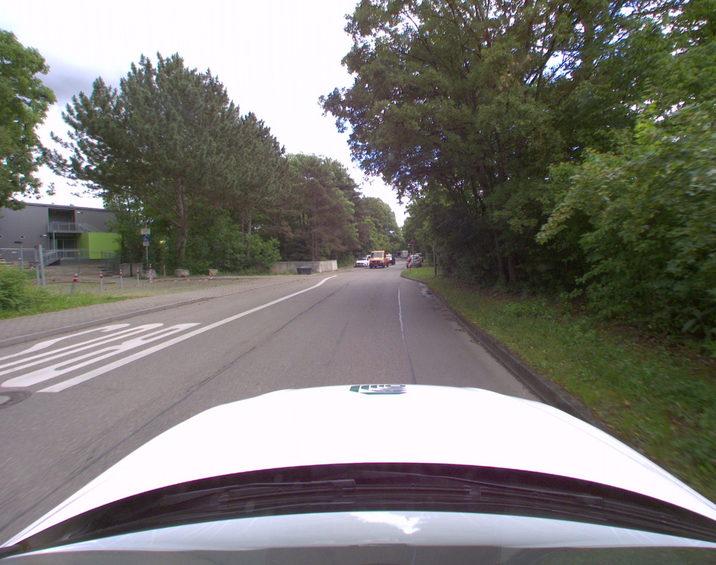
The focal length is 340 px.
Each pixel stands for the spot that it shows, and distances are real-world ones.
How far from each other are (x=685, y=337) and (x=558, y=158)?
3478mm

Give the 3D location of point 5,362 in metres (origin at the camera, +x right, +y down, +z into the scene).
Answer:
(-5.37, 1.18, 5.62)

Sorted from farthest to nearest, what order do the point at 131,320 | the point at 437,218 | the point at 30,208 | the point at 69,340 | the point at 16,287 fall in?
1. the point at 30,208
2. the point at 437,218
3. the point at 16,287
4. the point at 131,320
5. the point at 69,340

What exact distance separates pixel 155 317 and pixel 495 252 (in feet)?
31.7

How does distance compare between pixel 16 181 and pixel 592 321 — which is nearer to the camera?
pixel 592 321

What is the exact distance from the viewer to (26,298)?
10.2 metres

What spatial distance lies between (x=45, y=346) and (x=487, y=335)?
7866 mm

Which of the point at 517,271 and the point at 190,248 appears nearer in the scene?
the point at 517,271

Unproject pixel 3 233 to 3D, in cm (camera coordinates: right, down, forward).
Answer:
(-3978, -556, 4019)

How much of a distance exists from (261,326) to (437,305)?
5.40 m

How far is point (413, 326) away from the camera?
297 inches

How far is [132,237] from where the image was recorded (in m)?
35.7

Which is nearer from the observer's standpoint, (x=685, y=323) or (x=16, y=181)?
(x=685, y=323)

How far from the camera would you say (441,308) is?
1021 cm

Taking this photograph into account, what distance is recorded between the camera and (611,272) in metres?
5.30

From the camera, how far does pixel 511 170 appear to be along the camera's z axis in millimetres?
8559

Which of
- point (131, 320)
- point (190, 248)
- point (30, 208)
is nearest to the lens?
point (131, 320)

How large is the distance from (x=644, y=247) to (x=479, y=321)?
306 cm

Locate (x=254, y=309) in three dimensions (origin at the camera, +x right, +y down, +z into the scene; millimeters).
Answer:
(-3068, 767, 10512)

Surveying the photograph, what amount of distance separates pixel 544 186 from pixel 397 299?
6.70 meters

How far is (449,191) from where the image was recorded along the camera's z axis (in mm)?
15460

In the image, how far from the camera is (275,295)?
14404 mm

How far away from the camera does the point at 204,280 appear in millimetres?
22613
